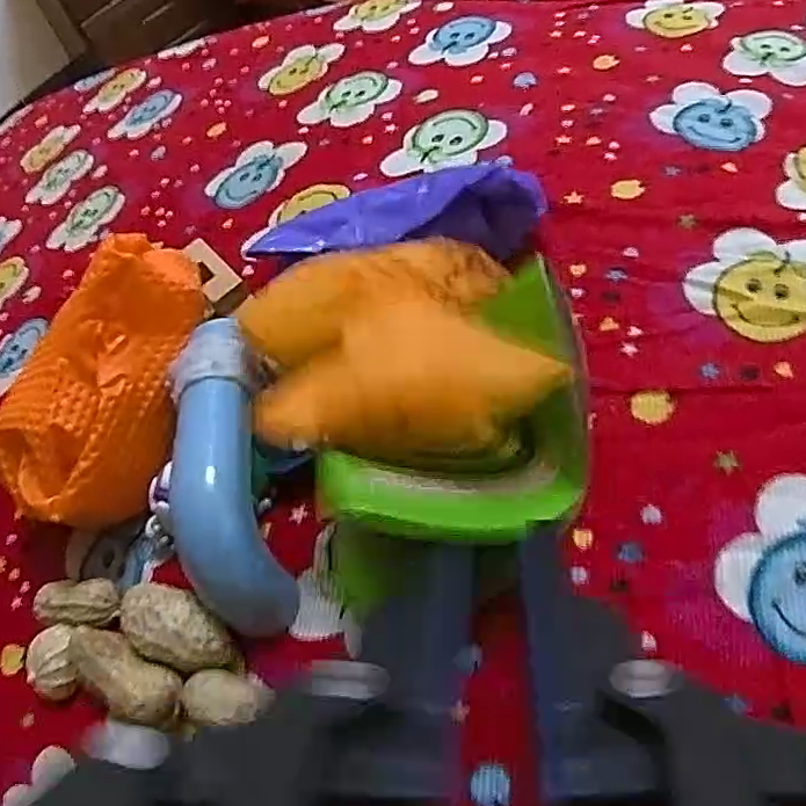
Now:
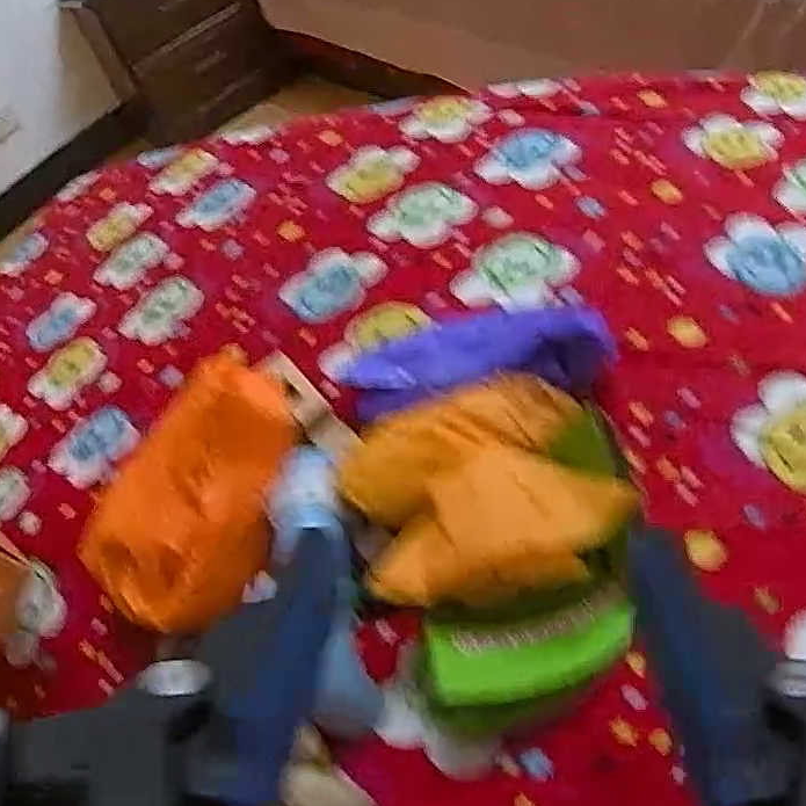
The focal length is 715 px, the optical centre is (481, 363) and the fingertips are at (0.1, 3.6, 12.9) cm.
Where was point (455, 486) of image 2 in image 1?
[365, 332]
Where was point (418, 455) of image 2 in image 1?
[325, 305]
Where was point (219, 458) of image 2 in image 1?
[120, 331]
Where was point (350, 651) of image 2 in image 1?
[253, 529]
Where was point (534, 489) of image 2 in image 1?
[451, 329]
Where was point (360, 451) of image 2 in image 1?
[262, 304]
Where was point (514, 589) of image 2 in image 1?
[430, 443]
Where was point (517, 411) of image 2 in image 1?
[437, 265]
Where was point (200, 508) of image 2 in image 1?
[97, 384]
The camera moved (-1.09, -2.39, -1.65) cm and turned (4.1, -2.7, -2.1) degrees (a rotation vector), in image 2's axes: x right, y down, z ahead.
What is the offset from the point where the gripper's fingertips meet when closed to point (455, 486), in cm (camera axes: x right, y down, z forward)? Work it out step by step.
Match in image 1: (365, 332)
Lens distortion: small
With the camera's turn undone = (365, 332) rotated by (-4.1, 2.7, 2.1) degrees = (400, 380)
Parallax in y = 380 - 486 = -106 px
Pixels from centre = 380 - 363 = 17 px
Depth = (focal length * move down - pixels from centre * move ahead) / parallax = (715 * (-2.39) - 17 * (-1.65)) / (-106) = (-1708.85 - (-28.05)) / (-106) = -1680.8 / (-106) = 15.9 cm
Right of the camera = (x - centre x) * depth / focal length = (455 - 481) * 15.9 / 715 = -0.6 cm
Down from the camera = (y - centre y) * depth / focal length = (486 - 363) * 15.9 / 715 = 2.7 cm
From the fingertips = (right, down, depth) - fingertips = (-0.6, 2.7, 15.9) - (0.1, 3.6, 12.9) = (-0.7, -0.9, 3.0) cm
Would closing now pinch that exact spot? no
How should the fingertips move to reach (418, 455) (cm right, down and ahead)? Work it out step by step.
Match in image 1: (325, 305)
Lens distortion: small
With the camera's turn undone = (325, 305) rotated by (-4.1, 2.7, 2.1) degrees = (362, 352)
Parallax in y = 352 - 455 = -103 px
Pixels from centre = 352 - 363 = -11 px
Depth = (focal length * move down - pixels from centre * move ahead) / parallax = (715 * (-2.39) - (-11) * (-1.65)) / (-103) = (-1708.85 - 18.15) / (-103) = -1727 / (-103) = 16.8 cm
Right of the camera = (x - centre x) * depth / focal length = (418 - 481) * 16.8 / 715 = -1.5 cm
Down from the camera = (y - centre y) * depth / focal length = (455 - 363) * 16.8 / 715 = 2.2 cm
From the fingertips = (right, down, depth) - fingertips = (-1.5, 2.2, 16.8) - (0.1, 3.6, 12.9) = (-1.6, -1.4, 3.9) cm
Would closing now pinch that exact spot? no
